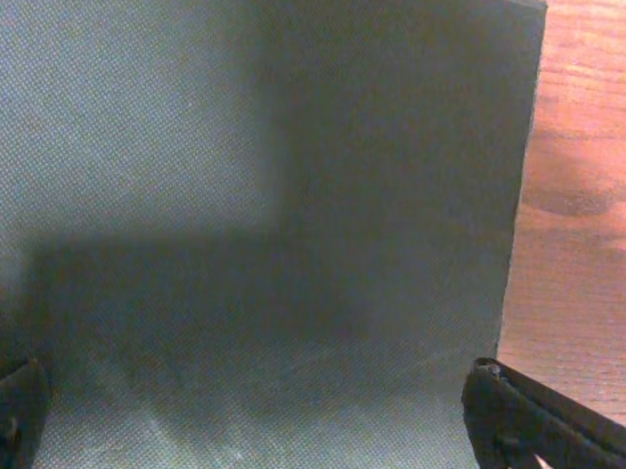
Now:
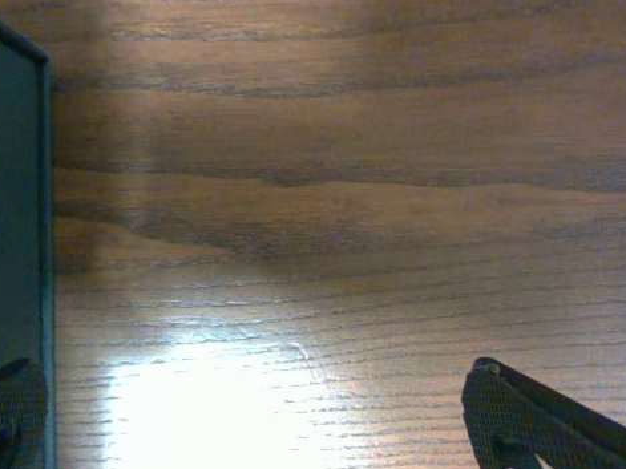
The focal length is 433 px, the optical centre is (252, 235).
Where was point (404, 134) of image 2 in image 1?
[450, 155]
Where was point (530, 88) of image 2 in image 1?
[523, 143]
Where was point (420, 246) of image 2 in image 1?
[451, 226]
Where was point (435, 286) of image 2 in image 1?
[456, 253]
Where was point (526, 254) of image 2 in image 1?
[510, 242]
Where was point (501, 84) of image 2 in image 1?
[508, 137]
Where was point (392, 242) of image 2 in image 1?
[435, 220]
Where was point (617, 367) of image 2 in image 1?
[553, 322]
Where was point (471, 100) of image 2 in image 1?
[490, 143]
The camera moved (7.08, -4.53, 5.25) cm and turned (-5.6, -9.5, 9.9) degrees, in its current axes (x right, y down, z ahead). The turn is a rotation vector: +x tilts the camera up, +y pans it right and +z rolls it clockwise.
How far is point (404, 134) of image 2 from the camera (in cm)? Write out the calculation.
Match in image 1: (450, 155)
Lens distortion: small
Corrected for the turn = (450, 155) rotated by (5.6, 9.5, -9.9) degrees = (528, 56)
Disparity in x = 528 - 404 = 124 px
Pixels from centre = 528 - 252 = 276 px
Depth = (focal length · move right - pixels from centre · move ahead) / disparity = (433 · 7.08 - 276 · 5.25) / 124 = (3065.64 - 1449) / 124 = 1616.64 / 124 = 13.0 cm
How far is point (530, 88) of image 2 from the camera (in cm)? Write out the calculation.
Match in image 1: (523, 143)
Lens distortion: small
Corrected for the turn = (523, 143) rotated by (5.6, 9.5, -9.9) degrees = (619, 22)
Disparity in x = 619 - 530 = 89 px
Pixels from centre = 619 - 252 = 367 px
Depth = (focal length · move right - pixels from centre · move ahead) / disparity = (433 · 7.08 - 367 · 5.25) / 89 = (3065.64 - 1926.75) / 89 = 1138.89 / 89 = 12.8 cm
